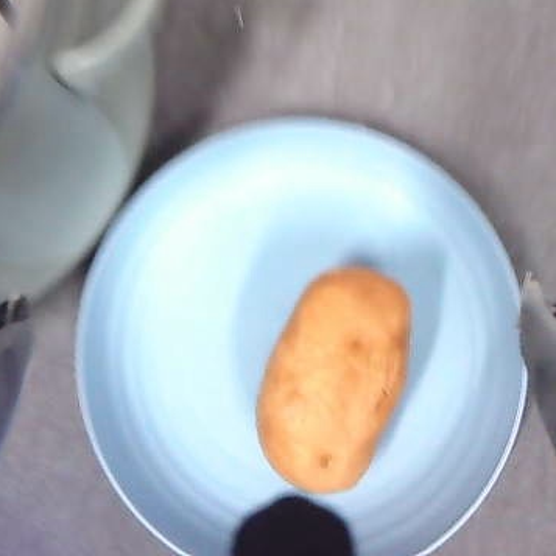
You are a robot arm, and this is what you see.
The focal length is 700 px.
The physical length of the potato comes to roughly nine centimetres.
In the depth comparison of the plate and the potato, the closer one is the potato.
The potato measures five centimetres across.
